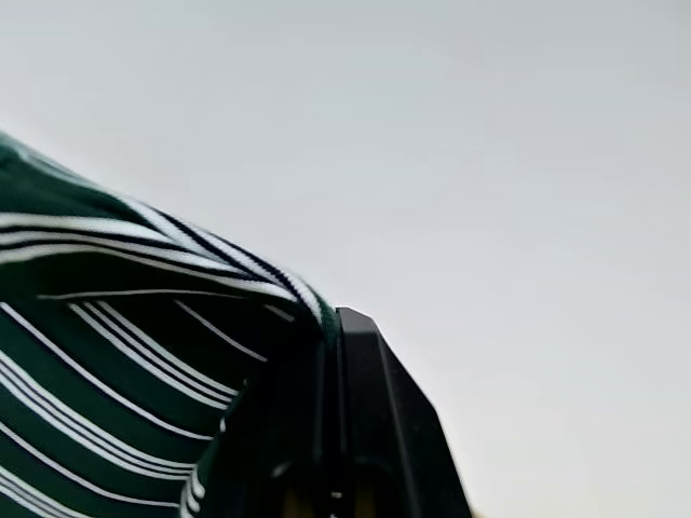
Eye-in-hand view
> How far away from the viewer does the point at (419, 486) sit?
Roughly 4.9 cm from the viewpoint.
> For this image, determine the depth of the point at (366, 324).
Looks like 7.8 cm.
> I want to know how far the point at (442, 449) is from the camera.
Approximately 5.7 cm.
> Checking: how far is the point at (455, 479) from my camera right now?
About 5.3 cm from the camera.
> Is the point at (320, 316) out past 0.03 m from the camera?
yep
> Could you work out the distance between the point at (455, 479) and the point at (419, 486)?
About 0.7 cm apart.
